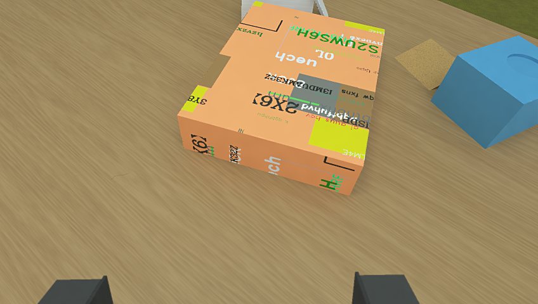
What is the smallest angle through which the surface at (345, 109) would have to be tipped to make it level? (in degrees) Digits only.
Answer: 0
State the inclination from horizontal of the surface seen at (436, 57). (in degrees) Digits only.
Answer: 19
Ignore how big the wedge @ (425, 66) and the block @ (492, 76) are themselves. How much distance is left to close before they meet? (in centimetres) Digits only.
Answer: 1.1
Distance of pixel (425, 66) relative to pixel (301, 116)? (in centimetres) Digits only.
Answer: 21.6
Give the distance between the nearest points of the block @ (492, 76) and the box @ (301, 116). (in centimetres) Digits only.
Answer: 6.9
